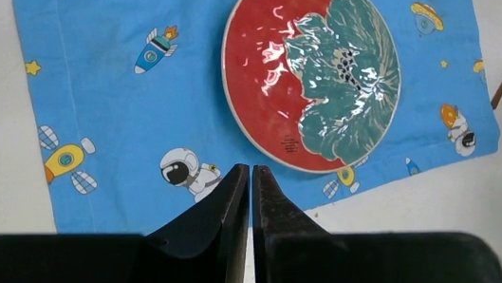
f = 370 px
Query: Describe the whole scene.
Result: A shiny red plate with a large green flower design rests on a blue cloth printed with astronauts, rockets and stars. The cloth lies on a pale surface. Black gripper fingers reach in from the bottom of the view.
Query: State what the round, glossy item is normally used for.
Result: Serving or holding food
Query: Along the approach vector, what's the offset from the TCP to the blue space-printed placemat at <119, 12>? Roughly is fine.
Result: Still 0.21 m.
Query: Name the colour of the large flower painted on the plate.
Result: Pale green
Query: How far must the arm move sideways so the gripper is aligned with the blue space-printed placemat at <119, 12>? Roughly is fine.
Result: Should be 0.12 m to the left.
